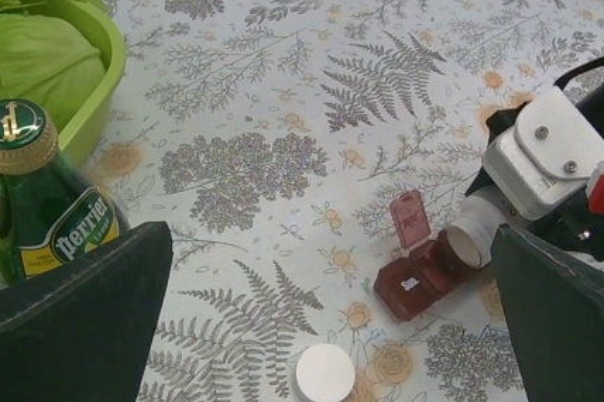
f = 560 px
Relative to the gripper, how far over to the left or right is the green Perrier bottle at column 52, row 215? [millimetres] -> left 124 mm
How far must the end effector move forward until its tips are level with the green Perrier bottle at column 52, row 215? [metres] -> 0.057 m
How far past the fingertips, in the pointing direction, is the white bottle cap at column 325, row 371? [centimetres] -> 4.5 cm
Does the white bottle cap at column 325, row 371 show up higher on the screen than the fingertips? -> no
